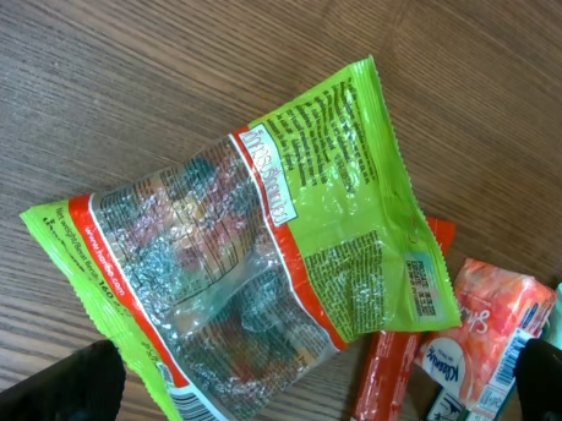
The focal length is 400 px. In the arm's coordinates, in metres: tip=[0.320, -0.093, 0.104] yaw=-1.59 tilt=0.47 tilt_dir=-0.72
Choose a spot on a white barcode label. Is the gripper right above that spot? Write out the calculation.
White barcode label: pixel (501, 380)
Going straight down, the gripper lands at: (256, 273)
Gap right in the picture: about 0.118 m
Gap up in the picture: about -0.056 m
Picture right, in the arm's axes = (cos(yaw), sin(yaw)) = (cos(-1.59), sin(-1.59)) = (-0.019, -1.000)
Picture up, in the arm's axes = (-sin(yaw), cos(yaw)) = (1.000, -0.019)
Move = gap right * picture right + gap up * picture up = 0.118 * (-0.019, -1.000) + (-0.056) * (1.000, -0.019) = (-0.058, -0.117) m
Goal = tip + move = (0.320, -0.093) + (-0.058, -0.117) = (0.262, -0.210) m
Distance to move = sqrt((-0.058)^2 + (-0.117)^2) = 0.131 m
Lined up (within 0.02 m)? 0.131 >= 0.02, so no
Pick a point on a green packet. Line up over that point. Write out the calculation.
Green packet: pixel (256, 256)
Going straight down, the gripper lands at: (256, 273)
Gap right in the picture: about 0.000 m
Gap up in the picture: about 0.008 m
Picture right, in the arm's axes = (cos(yaw), sin(yaw)) = (cos(-1.59), sin(-1.59)) = (-0.019, -1.000)
Picture up, in the arm's axes = (-sin(yaw), cos(yaw)) = (1.000, -0.019)
Move = gap right * picture right + gap up * picture up = 0.000 * (-0.019, -1.000) + 0.008 * (1.000, -0.019) = (0.008, 0.000) m
Goal = tip + move = (0.320, -0.093) + (0.008, 0.000) = (0.328, -0.093) m
Distance to move = sqrt(0.008^2 + 0.000^2) = 0.008 m
Lined up before the move (within 0.02 m)? 0.008 < 0.02, so yes
